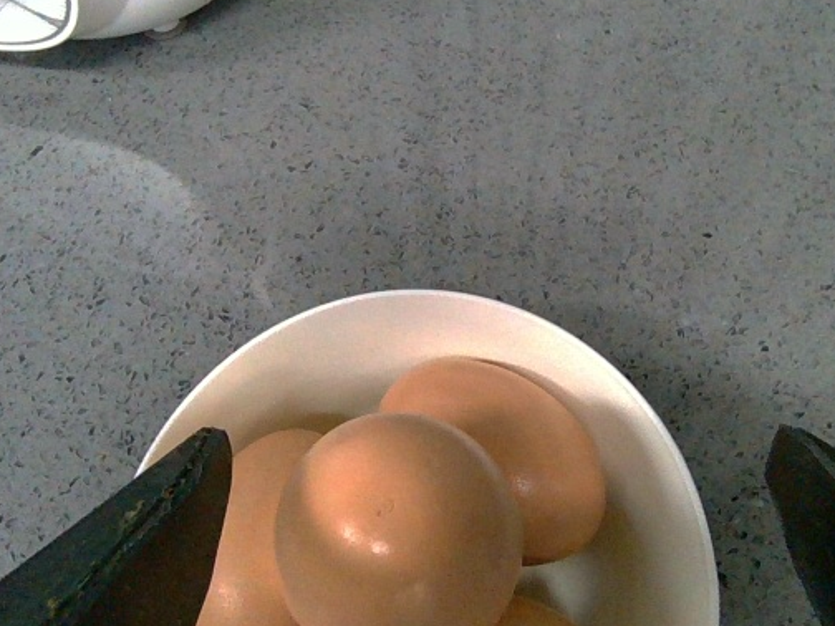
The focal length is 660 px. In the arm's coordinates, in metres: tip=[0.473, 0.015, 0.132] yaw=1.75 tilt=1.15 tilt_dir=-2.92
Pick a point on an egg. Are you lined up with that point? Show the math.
Egg: pixel (398, 524)
Where the gripper would land, going straight down: (487, 455)
Error right in the image ≈ -0.013 m
Error up in the image ≈ -0.012 m
Image right, in the arm's axes = (cos(yaw), sin(yaw)) = (cos(1.75), sin(1.75)) = (-0.178, 0.984)
Image up, in the arm's axes = (-sin(yaw), cos(yaw)) = (-0.984, -0.178)
Move = error right × image right + error up × image up = -0.013 × (-0.178, 0.984) + (-0.012) × (-0.984, -0.178) = (0.014, -0.011) m
New position = tip + move = (0.473, 0.015) + (0.014, -0.011) = (0.487, 0.004) m
Length of the move = √(0.014² + (-0.011)²) = 0.018 m
Lined up (within 0.02 m)? 0.018 < 0.02, so yes
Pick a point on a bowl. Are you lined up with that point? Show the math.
Bowl: pixel (343, 358)
Where the gripper would land, going straight down: (487, 455)
Error right in the image ≈ -0.033 m
Error up in the image ≈ 0.041 m
Image right, in the arm's axes = (cos(yaw), sin(yaw)) = (cos(1.75), sin(1.75)) = (-0.178, 0.984)
Image up, in the arm's axes = (-sin(yaw), cos(yaw)) = (-0.984, -0.178)
Move = error right × image right + error up × image up = -0.033 × (-0.178, 0.984) + 0.041 × (-0.984, -0.178) = (-0.034, -0.040) m
New position = tip + move = (0.473, 0.015) + (-0.034, -0.040) = (0.439, -0.025) m
Length of the move = √((-0.034)² + (-0.040)²) = 0.052 m
Lined up (within 0.02 m)? 0.052 ≥ 0.02, so no
